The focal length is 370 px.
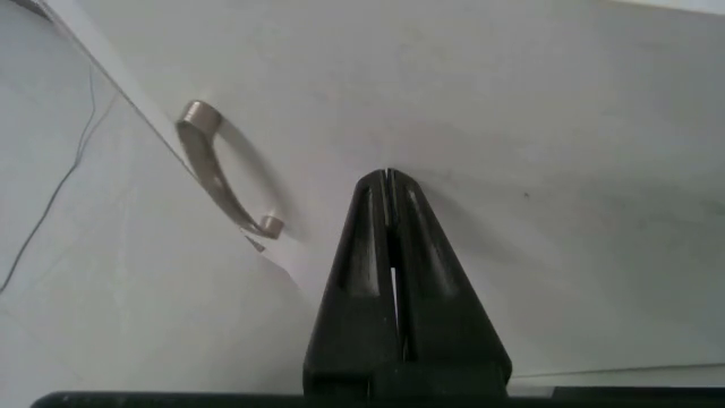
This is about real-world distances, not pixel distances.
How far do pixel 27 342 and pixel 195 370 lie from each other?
17.64 inches

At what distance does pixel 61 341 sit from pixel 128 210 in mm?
360

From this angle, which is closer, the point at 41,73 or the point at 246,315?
the point at 246,315

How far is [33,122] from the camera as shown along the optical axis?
1210mm

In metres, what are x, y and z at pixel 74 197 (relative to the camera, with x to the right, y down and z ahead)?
(-0.837, -0.002, 1.082)

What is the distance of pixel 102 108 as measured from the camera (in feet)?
4.00

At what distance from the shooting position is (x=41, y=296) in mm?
969

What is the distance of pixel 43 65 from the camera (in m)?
1.32

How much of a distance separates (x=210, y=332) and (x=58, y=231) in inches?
21.88

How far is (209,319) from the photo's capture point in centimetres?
91.1

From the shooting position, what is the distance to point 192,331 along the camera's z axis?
35.54 inches

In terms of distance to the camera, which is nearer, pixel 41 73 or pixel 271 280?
pixel 271 280

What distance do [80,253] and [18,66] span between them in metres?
0.83

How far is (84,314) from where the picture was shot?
3.092 feet

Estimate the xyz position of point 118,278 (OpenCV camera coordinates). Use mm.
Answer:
(-637, 209, 972)

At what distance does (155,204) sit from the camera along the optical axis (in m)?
1.05

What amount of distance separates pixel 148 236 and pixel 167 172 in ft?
0.65

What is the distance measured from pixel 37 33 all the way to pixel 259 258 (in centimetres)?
129.5

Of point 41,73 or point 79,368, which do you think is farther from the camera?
point 41,73

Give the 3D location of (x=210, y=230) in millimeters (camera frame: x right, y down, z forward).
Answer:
(-408, 85, 1006)

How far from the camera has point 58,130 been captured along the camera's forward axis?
3.909 ft
